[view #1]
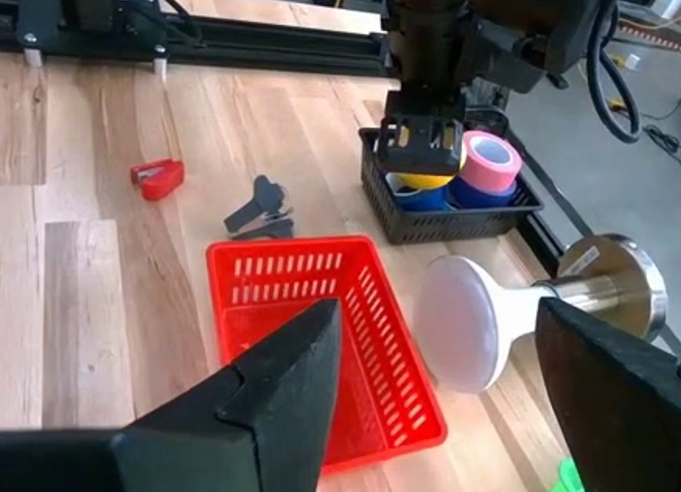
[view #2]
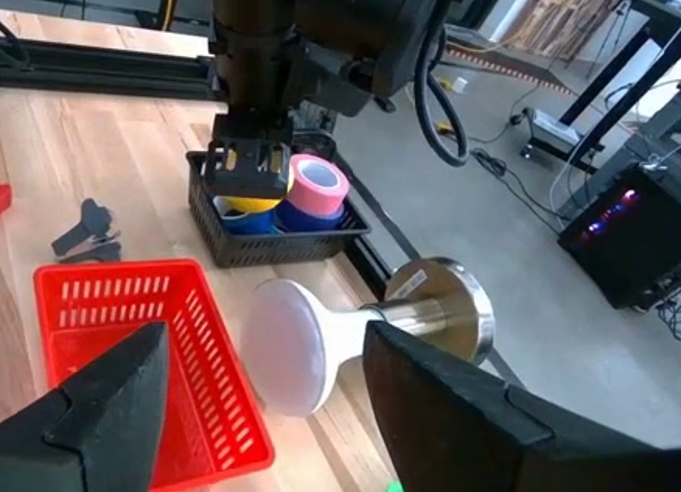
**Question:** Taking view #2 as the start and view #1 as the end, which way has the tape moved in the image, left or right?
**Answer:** right

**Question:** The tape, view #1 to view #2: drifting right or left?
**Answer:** left

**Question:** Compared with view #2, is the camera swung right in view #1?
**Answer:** no

